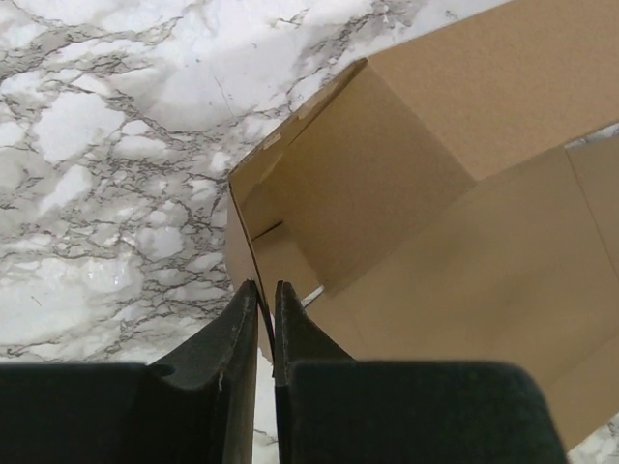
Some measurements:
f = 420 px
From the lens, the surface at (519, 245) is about 14.2 in away.
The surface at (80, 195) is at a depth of 10.7 in.
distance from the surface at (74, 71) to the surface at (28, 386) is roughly 11.8 in
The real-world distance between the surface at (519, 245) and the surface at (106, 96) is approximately 13.5 in.
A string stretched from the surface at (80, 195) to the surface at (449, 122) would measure 9.4 in.
